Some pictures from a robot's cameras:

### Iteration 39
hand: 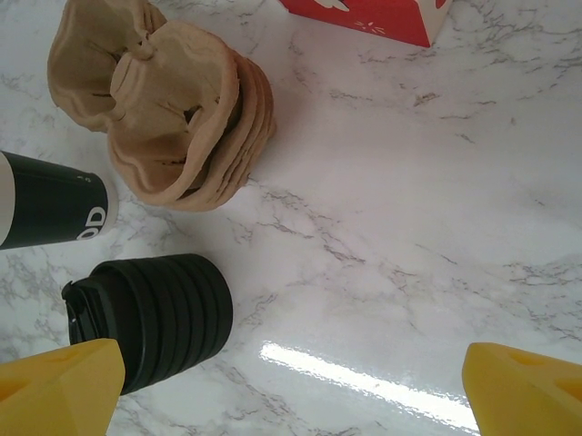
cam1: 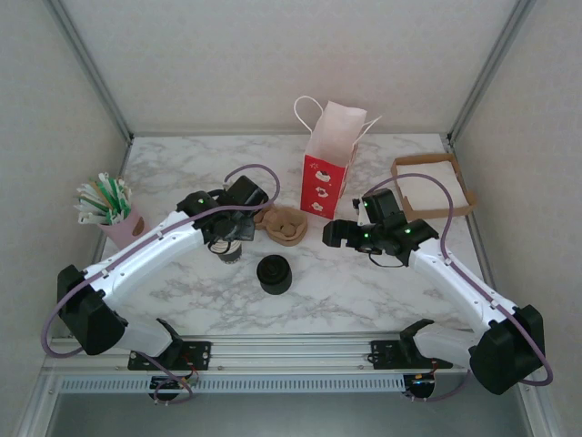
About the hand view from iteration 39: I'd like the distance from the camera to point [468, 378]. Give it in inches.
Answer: approximately 3.6 inches
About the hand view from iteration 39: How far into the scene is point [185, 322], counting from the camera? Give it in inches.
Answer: approximately 9.5 inches

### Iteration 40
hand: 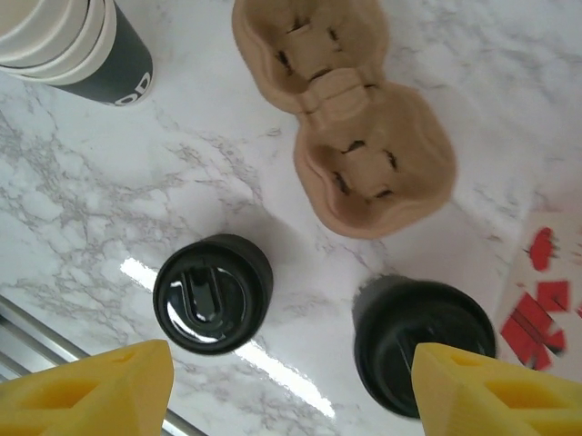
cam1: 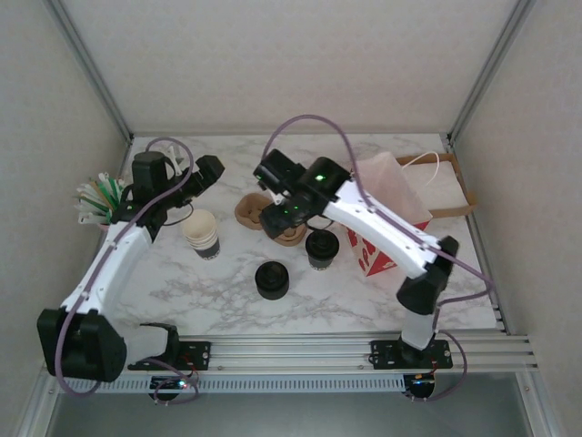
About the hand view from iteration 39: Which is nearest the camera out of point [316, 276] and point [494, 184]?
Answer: point [494, 184]
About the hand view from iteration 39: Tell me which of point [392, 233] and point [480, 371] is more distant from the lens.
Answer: point [392, 233]
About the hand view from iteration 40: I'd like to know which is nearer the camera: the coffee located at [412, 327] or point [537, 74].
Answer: the coffee located at [412, 327]
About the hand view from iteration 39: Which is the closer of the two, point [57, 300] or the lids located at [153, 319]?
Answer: the lids located at [153, 319]
